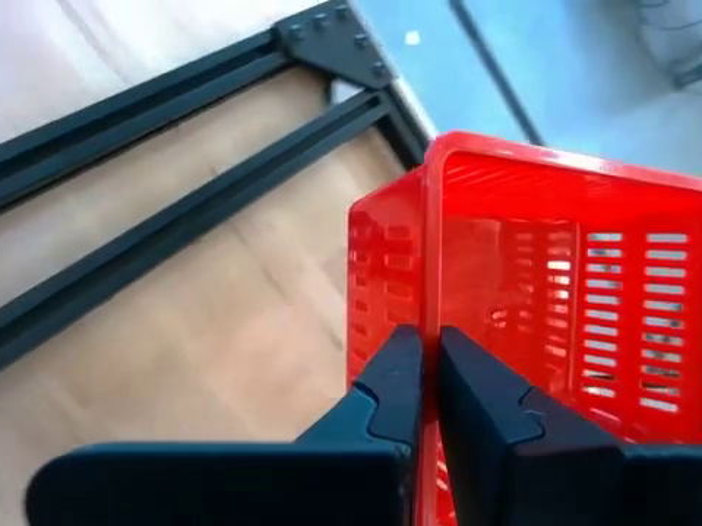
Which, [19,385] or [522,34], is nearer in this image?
[19,385]

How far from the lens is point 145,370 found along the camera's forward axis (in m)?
0.231

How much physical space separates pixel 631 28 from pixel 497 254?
2.679 meters

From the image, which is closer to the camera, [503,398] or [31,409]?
[503,398]

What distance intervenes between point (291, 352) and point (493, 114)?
63.30 inches

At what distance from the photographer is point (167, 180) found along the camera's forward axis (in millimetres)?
253

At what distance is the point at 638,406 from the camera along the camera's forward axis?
0.165 m

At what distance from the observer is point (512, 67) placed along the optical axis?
5.727 ft

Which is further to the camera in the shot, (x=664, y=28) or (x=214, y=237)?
(x=664, y=28)

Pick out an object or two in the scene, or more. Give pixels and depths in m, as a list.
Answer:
- red basket (565, 278): 0.183 m

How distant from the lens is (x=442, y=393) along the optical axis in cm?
8.9

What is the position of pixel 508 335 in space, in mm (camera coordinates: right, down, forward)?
(63, 29, 184)

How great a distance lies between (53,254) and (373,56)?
213 millimetres

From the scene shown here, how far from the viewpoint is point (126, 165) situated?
245mm

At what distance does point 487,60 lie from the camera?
5.553 feet

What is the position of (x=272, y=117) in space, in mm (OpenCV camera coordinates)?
(-46, -86, 286)

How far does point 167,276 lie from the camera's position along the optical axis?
9.58 inches

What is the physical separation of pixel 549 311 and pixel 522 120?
1.739 meters
